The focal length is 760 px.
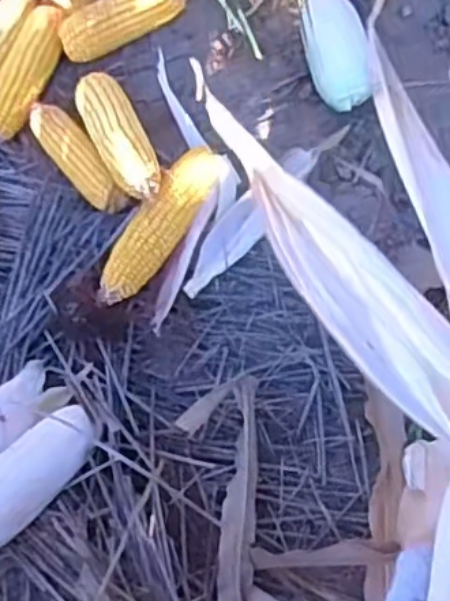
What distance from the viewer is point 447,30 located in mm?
982

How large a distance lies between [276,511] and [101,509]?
0.570 ft

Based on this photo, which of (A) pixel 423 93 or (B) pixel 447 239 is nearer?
(B) pixel 447 239

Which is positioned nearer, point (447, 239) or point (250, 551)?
point (447, 239)

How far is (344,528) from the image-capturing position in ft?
2.366

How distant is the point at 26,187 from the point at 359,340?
0.618m

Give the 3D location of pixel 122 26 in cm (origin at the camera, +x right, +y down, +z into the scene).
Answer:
(-11.9, -31.3, 94.5)

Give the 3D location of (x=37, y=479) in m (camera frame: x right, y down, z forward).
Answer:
(-0.179, 0.171, 0.715)

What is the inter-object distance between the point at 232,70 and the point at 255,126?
0.280 ft

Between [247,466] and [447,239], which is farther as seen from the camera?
[247,466]

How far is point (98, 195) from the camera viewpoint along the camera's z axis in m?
0.868

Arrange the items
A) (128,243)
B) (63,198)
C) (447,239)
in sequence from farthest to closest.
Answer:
1. (63,198)
2. (128,243)
3. (447,239)

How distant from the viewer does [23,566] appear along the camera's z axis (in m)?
0.688

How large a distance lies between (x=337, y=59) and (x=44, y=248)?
1.309 feet

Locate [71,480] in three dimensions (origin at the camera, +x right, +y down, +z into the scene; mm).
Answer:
(-151, 178, 737)

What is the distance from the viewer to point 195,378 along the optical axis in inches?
32.16

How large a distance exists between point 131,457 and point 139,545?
0.096m

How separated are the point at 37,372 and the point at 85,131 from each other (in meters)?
0.277

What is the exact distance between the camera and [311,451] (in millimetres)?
760

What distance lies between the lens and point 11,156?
3.084 ft

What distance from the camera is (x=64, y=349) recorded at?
0.829m

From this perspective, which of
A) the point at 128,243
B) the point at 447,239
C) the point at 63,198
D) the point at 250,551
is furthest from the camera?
the point at 63,198

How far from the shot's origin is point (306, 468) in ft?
2.477
